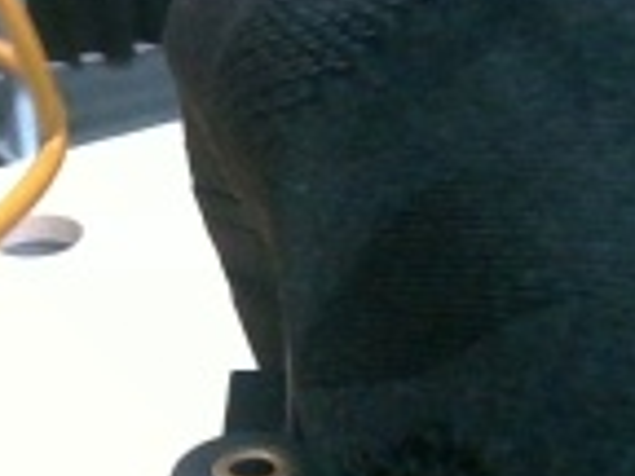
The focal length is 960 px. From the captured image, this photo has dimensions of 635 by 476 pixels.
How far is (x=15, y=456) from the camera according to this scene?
352mm

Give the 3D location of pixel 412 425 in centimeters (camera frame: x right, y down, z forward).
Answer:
(0.7, 1.4, 7.3)

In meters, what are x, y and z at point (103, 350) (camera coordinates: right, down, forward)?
(-0.094, 0.050, 0.415)

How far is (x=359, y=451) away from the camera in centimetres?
7.7

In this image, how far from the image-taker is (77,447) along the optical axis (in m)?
0.359

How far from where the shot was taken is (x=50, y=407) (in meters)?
0.379

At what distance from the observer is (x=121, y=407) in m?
0.382

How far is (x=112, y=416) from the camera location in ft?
1.233

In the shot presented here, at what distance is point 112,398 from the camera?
0.385 metres

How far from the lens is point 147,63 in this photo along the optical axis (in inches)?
99.41

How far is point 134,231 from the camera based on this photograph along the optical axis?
1.673ft
